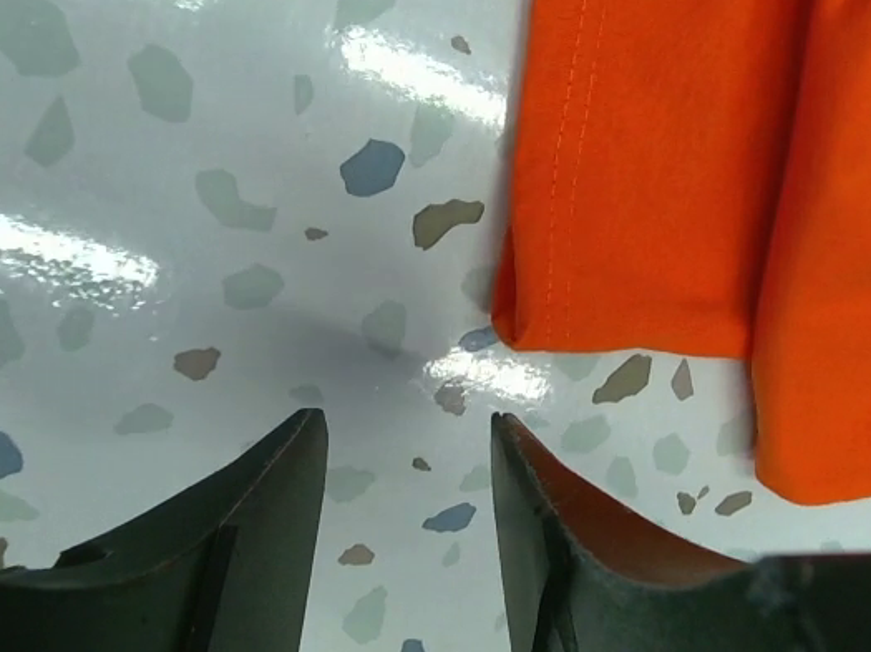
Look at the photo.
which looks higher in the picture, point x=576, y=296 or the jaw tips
point x=576, y=296
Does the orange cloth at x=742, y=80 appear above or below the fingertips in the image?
above
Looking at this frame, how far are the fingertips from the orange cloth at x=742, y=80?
12.0 cm
